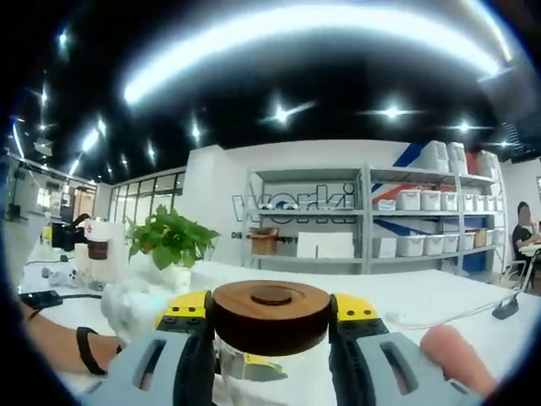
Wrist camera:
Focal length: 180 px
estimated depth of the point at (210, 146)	3.13 meters
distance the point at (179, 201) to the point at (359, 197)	3.80 meters
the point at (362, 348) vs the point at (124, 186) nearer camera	The point at (362, 348)
